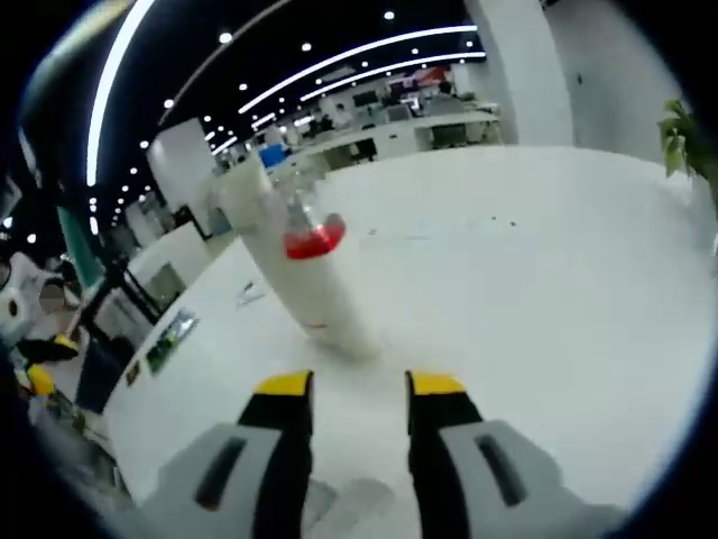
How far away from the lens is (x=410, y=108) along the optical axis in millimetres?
3185

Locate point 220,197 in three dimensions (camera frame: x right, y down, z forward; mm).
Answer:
(-110, -56, 157)

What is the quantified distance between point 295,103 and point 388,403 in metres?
6.31

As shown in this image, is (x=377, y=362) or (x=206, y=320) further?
(x=206, y=320)

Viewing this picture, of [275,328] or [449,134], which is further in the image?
[449,134]

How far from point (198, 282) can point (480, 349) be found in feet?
2.04

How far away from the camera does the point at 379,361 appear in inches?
7.95

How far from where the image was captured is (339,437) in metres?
0.15

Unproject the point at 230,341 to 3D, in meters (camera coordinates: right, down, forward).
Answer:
(-0.182, 0.104, 0.285)

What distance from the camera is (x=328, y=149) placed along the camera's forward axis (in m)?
2.61

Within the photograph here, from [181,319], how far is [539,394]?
1.872 ft

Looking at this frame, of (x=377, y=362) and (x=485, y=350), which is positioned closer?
(x=485, y=350)

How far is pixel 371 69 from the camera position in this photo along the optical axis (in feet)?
13.77

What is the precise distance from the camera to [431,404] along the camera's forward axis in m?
0.08

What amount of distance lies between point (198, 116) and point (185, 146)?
2.983 feet

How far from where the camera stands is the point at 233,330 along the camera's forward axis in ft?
1.00

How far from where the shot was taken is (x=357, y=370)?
0.20 m

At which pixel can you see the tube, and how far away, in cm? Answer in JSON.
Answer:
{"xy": [302, 270], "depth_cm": 15.6}
